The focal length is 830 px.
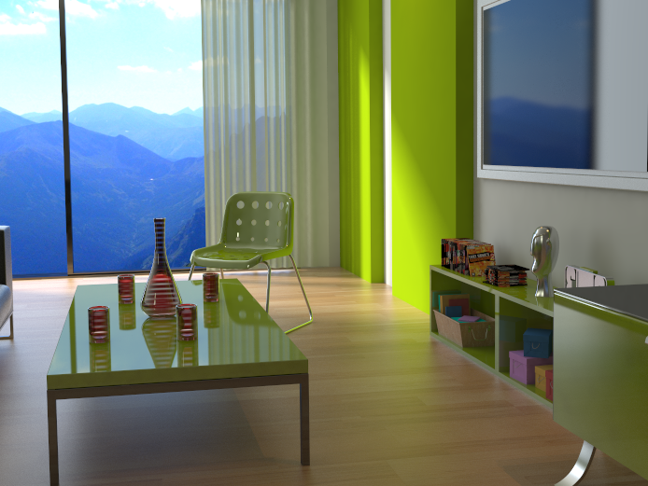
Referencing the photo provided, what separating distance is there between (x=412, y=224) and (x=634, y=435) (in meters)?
3.14

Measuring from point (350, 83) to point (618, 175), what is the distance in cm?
356

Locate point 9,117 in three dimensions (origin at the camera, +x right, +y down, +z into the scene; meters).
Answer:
(-4.66, -1.87, 11.95)

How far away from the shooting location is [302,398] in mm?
2666

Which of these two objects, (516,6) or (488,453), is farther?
(516,6)

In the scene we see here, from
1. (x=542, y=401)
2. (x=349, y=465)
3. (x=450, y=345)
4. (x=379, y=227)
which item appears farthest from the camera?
(x=379, y=227)

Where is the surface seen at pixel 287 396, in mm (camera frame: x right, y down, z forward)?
(-153, 629, 3419)

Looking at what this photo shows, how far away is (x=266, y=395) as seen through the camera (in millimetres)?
3443

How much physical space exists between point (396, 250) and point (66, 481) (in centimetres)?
338

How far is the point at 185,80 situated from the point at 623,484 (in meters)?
10.9

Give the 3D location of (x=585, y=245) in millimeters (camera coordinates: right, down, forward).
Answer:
(1084, 9, 3523)

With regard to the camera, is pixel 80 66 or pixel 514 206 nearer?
pixel 514 206

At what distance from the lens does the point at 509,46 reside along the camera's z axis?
4028mm

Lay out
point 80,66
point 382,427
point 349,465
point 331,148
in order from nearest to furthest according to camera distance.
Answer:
1. point 349,465
2. point 382,427
3. point 331,148
4. point 80,66

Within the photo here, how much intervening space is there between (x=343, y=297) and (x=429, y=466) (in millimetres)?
2975

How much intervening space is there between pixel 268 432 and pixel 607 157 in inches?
65.8

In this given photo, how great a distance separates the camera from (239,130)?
6.61m

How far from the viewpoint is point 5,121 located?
11.9 m

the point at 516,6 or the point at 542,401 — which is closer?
the point at 542,401

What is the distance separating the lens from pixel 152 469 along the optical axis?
8.69 ft

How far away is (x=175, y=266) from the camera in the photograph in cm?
1286

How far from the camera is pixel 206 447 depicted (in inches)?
112

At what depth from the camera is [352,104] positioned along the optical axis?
6.49 metres
